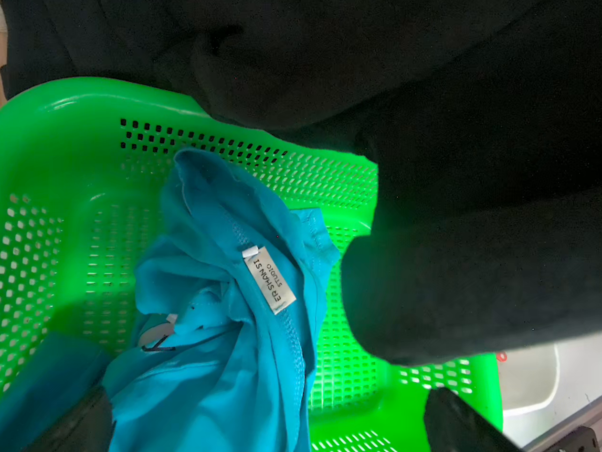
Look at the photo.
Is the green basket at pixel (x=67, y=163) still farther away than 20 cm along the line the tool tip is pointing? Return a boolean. False
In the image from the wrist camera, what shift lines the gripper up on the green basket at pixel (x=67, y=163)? 13.1 cm left; 2.5 cm up
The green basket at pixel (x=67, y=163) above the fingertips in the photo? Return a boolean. True
